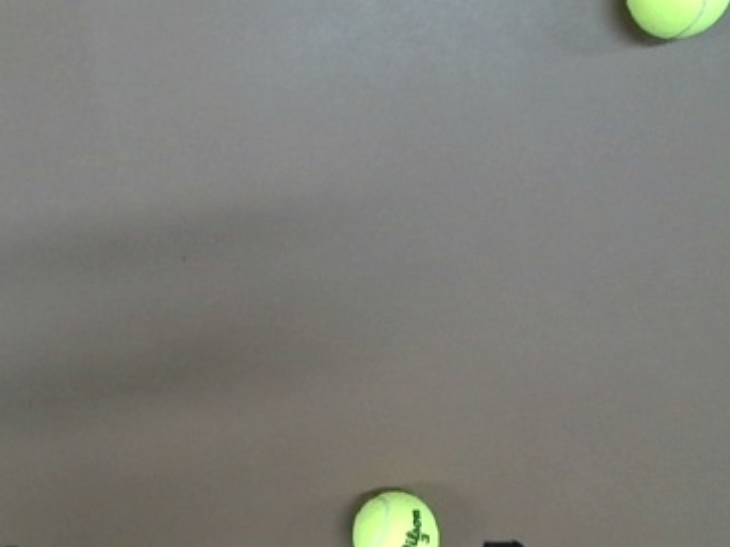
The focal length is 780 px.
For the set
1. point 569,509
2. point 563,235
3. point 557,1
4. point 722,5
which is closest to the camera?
point 722,5

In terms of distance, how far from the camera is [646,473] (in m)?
0.668

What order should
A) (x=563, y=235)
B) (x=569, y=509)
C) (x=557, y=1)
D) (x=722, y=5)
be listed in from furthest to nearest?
1. (x=569, y=509)
2. (x=563, y=235)
3. (x=557, y=1)
4. (x=722, y=5)

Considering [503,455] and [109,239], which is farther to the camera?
[503,455]

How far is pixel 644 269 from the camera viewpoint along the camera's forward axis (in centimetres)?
62.7

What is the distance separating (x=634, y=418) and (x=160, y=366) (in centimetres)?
38.8

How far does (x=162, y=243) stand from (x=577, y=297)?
0.327 meters

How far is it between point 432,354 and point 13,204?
0.346m

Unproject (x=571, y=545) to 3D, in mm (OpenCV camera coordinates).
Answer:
(175, 232, 679)

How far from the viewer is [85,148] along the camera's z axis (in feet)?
1.874

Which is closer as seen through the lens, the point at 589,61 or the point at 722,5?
the point at 722,5

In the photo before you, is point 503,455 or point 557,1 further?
point 503,455

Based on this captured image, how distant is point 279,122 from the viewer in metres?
0.579

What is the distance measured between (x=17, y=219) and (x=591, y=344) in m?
0.461

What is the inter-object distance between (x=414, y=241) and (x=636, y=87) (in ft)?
0.652

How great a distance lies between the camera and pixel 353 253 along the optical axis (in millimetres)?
606

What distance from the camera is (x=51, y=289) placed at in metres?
0.593

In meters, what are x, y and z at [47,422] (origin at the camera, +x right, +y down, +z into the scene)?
(-0.259, 0.122, 0.618)

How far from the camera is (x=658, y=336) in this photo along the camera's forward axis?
2.101 ft

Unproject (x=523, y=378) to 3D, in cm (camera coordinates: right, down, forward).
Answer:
(12.6, 8.4, 64.0)

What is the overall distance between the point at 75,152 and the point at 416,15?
272 mm

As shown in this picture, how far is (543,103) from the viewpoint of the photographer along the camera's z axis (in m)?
0.591

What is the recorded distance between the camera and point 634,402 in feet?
2.141
